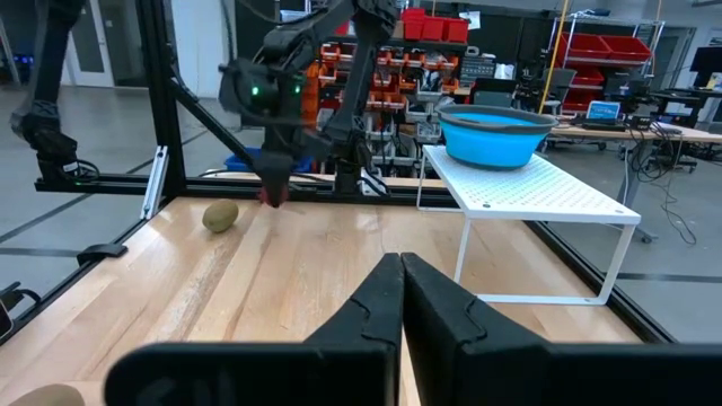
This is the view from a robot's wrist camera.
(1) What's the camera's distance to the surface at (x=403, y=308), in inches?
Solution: Depth: 3.1 inches.
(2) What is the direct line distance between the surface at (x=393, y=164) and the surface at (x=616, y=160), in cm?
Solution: approx 346.4 centimeters
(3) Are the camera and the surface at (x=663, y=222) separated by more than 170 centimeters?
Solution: yes
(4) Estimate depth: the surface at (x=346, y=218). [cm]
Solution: Roughly 71.4 centimeters.
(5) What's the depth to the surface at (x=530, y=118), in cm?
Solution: That's 65.4 centimeters.
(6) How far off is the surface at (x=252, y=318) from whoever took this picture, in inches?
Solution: Looks like 17.2 inches.
